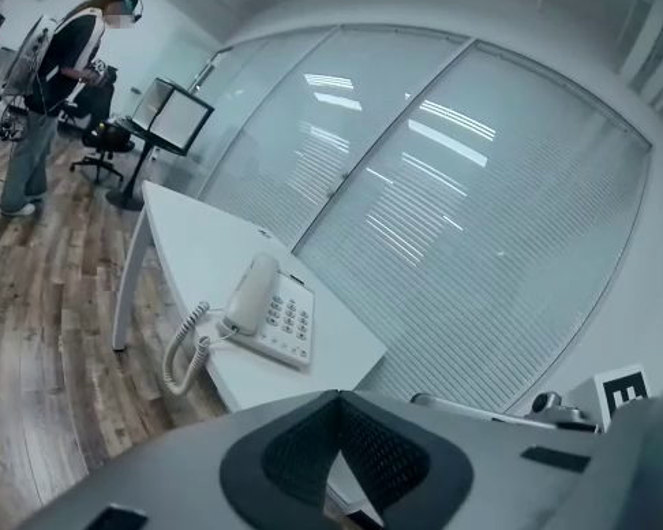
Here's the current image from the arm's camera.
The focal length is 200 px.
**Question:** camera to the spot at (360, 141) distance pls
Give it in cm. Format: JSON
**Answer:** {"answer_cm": 92.3}

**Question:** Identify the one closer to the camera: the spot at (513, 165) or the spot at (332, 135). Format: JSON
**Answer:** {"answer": "spot at (513, 165)"}

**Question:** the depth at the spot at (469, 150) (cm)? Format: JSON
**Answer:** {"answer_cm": 71.0}

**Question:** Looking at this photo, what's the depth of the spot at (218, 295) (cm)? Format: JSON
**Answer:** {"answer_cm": 34.8}

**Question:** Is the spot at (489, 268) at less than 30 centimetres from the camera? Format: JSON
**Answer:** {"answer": false}

